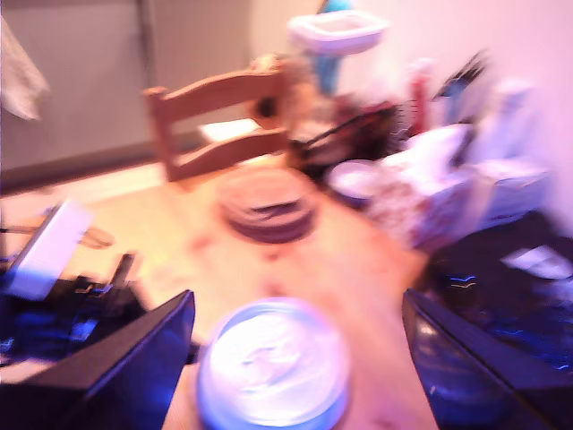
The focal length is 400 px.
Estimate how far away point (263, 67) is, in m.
0.942
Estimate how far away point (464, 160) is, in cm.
68.3
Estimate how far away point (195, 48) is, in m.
1.867
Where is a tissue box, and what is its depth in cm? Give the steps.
Pixel: (416, 208)
Endpoints: (377, 185), (459, 217)
Size in pixels = √((459 - 377)² + (217 - 185)²) = 88 px
Physical size ≈ 15.5 cm
Depth = focal length × physical size / size in pixels = 400 × 15.5 / 88 = 70.5 cm
